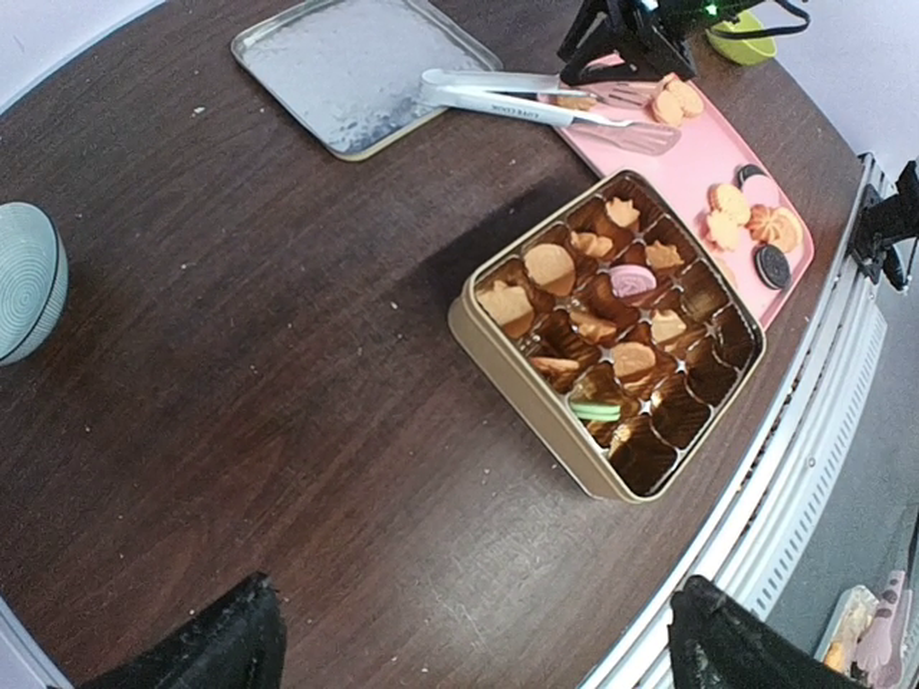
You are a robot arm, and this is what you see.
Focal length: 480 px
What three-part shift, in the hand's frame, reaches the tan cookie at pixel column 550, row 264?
The move is 4.8 cm to the right, 1.5 cm up and 24.9 cm forward.
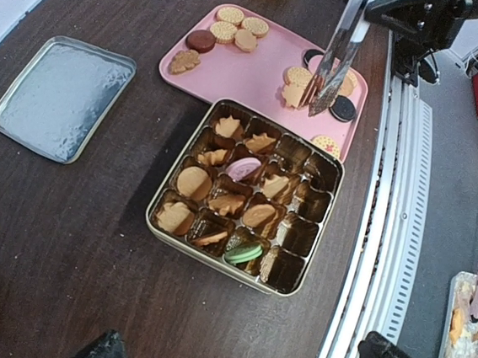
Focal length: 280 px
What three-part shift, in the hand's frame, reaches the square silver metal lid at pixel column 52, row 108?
The move is 27.3 cm to the left, 7.7 cm up and 29.5 cm forward.
